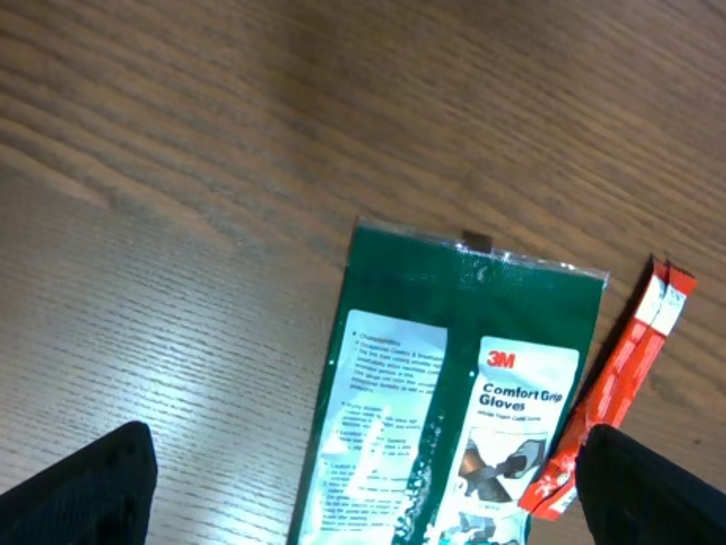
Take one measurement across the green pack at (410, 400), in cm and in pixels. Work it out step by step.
Real size ≈ 12.9 cm
Edge pixels: (322, 381), (555, 433)
Apparent size = sqrt((555 - 322)^2 + (433 - 381)^2) = 239 px
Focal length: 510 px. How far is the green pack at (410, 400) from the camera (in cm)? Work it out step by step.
Depth = focal length * real size / apparent size = 510 * 12.9 / 239 = 27.5 cm
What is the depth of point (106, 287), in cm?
23.7
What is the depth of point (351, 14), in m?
0.234
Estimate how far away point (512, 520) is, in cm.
27.8
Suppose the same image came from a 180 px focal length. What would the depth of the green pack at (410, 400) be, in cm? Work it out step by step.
Depth = focal length * real size / apparent size = 180 * 12.9 / 239 = 9.7 cm
